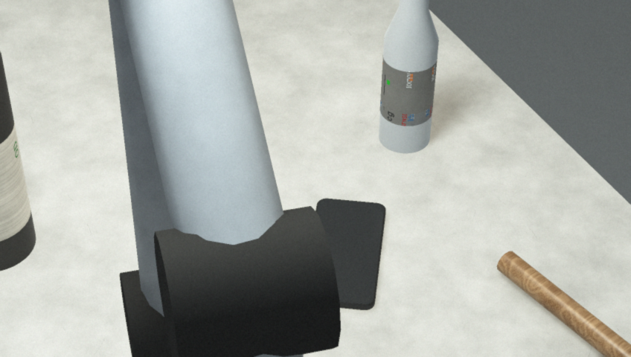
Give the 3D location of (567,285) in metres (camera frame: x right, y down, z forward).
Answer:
(0.257, 0.110, 1.250)

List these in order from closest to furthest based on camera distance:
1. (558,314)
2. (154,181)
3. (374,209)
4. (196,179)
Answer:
(196,179) < (154,181) < (558,314) < (374,209)

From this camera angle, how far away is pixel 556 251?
1289 mm

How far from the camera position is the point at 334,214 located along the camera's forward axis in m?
1.316

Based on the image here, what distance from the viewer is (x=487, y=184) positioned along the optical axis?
1.368m

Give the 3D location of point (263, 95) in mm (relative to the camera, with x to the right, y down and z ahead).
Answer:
(-64, -101, 1489)

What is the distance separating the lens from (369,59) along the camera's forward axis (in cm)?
155.0

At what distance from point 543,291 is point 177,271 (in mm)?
604

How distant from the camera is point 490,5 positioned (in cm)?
317.0

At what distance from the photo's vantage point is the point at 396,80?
4.416 ft

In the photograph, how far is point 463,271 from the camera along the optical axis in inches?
49.76

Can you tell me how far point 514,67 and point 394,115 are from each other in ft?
5.396

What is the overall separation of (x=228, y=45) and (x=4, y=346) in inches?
22.42

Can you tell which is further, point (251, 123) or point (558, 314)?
point (558, 314)

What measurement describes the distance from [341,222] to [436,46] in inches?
8.55

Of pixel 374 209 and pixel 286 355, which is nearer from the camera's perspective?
pixel 286 355

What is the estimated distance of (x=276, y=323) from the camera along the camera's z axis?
703mm

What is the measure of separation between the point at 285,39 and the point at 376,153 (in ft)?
0.838

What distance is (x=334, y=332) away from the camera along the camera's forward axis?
71.7 cm

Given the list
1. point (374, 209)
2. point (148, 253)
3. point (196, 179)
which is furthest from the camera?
point (374, 209)

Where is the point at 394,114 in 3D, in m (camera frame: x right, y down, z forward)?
(0.089, -0.072, 1.376)

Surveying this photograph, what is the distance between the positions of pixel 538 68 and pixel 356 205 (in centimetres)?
173.3

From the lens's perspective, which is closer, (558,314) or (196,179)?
(196,179)
